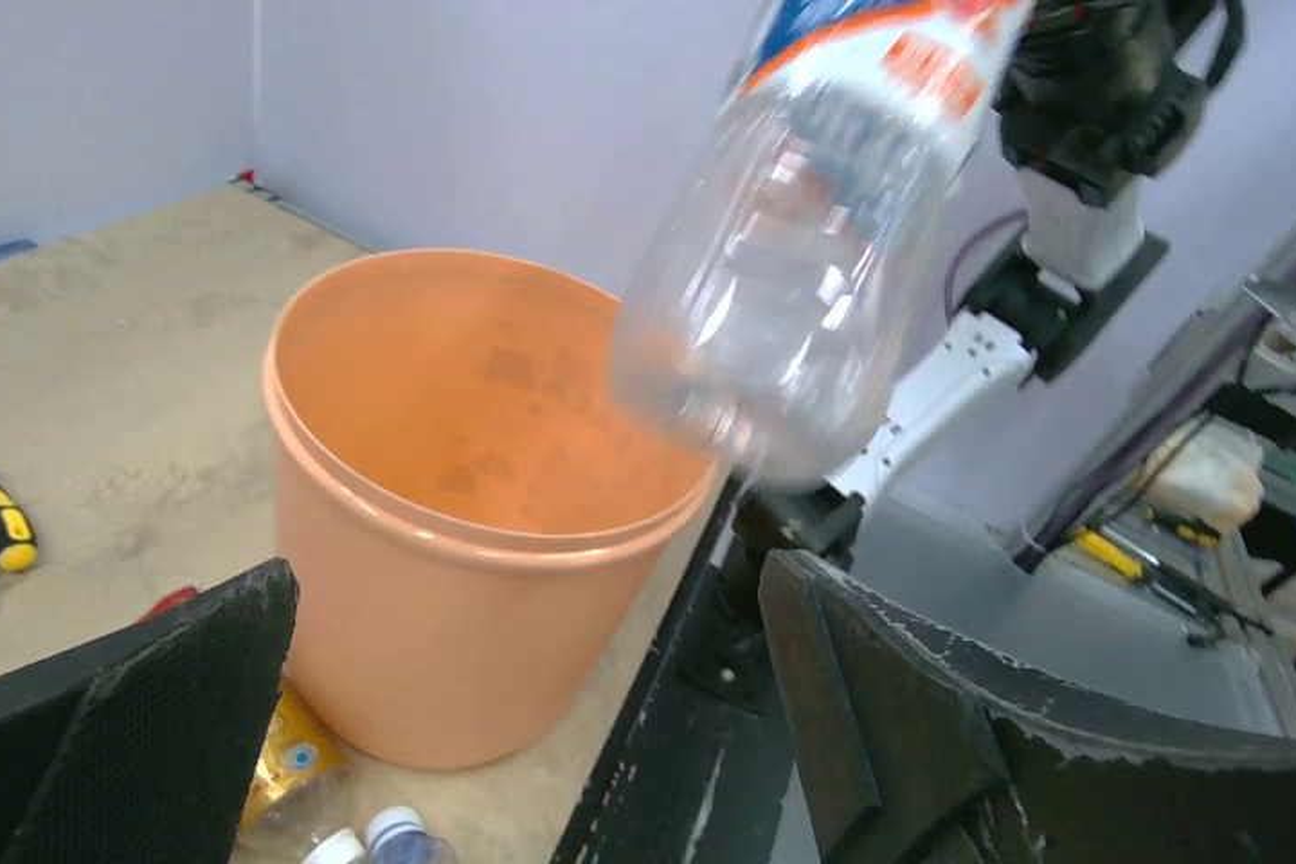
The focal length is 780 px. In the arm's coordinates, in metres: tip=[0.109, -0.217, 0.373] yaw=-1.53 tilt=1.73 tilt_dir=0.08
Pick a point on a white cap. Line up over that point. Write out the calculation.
White cap: at (393, 819)
Where the gripper would land: below the image
Offset right in the image ≈ -0.010 m
Offset up in the image ≈ 0.098 m
Image right, in the arm's axes = (cos(yaw), sin(yaw)) = (cos(-1.53), sin(-1.53)) = (0.041, -0.999)
Image up, in the arm's axes = (-sin(yaw), cos(yaw)) = (0.999, 0.041)
Move = offset right * image right + offset up * image up = -0.010 * (0.041, -0.999) + 0.098 * (0.999, 0.041) = (0.097, 0.014) m
New position = tip + move = (0.109, -0.217) + (0.097, 0.014) = (0.206, -0.203) m
Length of the move = sqrt(0.097^2 + 0.014^2) = 0.098 m
Lined up to begin with (within 0.02 m)? 0.098 >= 0.02, so no
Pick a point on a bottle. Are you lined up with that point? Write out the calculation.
Bottle: at (780, 296)
Where the gripper would land: below the image
Offset right in the image ≈ 0.036 m
Offset up in the image ≈ 0.038 m
Image right, in the arm's axes = (cos(yaw), sin(yaw)) = (cos(-1.53), sin(-1.53)) = (0.041, -0.999)
Image up, in the arm's axes = (-sin(yaw), cos(yaw)) = (0.999, 0.041)
Move = offset right * image right + offset up * image up = 0.036 * (0.041, -0.999) + 0.038 * (0.999, 0.041) = (0.039, -0.034) m
New position = tip + move = (0.109, -0.217) + (0.039, -0.034) = (0.148, -0.251) m
Length of the move = sqrt(0.039^2 + (-0.034)^2) = 0.052 m
Lined up (within 0.02 m)? 0.052 >= 0.02, so no
